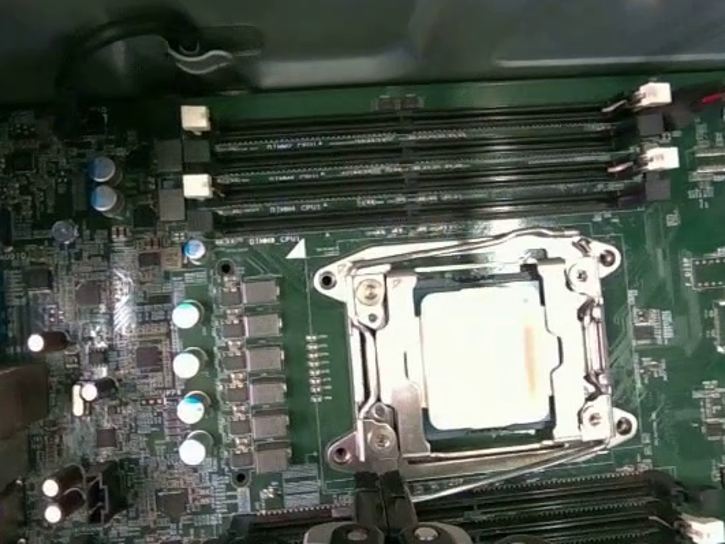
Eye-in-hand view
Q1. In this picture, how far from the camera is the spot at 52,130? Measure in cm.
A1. 16.8 centimeters from the camera.

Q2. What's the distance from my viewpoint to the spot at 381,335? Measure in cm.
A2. 16.9 centimeters or so.

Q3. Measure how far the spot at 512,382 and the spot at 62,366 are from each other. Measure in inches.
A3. Roughly 5.5 inches.

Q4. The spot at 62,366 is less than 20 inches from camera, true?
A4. Yes

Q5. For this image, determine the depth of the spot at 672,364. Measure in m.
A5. 0.185 meters, roughly.

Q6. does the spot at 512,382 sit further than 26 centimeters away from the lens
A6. No

